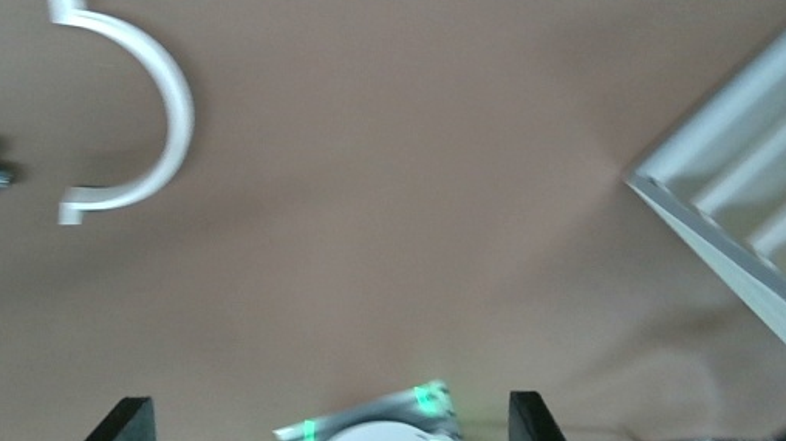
Operator: Still short of the white curved clip after the jaws advance 15 cm straight ahead?
Options: No | Yes
Robot: Yes
Operator: The white curved clip — how much sideways and how much up or down to line up?
Options: left: 21.3 cm, up: 17.0 cm | right: 21.3 cm, down: 17.0 cm | right: 21.3 cm, up: 17.0 cm | left: 21.3 cm, down: 17.0 cm
Robot: left: 21.3 cm, up: 17.0 cm
